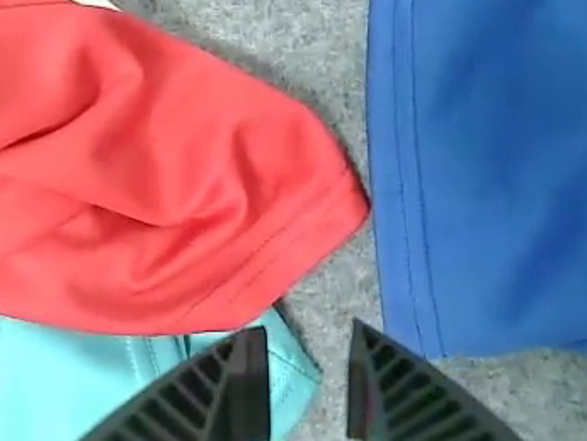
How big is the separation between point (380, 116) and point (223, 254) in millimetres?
74

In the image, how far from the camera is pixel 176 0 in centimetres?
29.9

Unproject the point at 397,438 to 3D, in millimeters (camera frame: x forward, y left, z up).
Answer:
(101, -14, -29)

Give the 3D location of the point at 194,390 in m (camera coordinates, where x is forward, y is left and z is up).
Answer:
(0.114, 0.015, -0.025)

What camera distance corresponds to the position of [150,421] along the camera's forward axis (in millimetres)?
104

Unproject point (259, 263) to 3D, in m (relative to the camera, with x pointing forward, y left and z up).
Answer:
(0.273, 0.012, -0.015)

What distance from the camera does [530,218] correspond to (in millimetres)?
268

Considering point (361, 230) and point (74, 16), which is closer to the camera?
point (74, 16)

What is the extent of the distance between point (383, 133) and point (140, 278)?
0.099 meters

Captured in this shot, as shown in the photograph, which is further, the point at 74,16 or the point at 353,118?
the point at 353,118

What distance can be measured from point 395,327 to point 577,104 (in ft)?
0.335

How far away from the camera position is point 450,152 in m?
0.272

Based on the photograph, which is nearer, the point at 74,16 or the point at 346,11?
the point at 74,16

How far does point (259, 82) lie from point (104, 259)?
0.082 m

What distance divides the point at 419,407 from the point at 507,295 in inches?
6.59

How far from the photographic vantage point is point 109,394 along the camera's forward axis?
0.843 ft

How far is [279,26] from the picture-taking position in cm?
29.5

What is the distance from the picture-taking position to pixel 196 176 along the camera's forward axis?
0.849 ft

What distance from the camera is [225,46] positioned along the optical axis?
29.6cm

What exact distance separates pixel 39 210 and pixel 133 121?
0.139 ft

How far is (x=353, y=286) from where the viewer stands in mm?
285
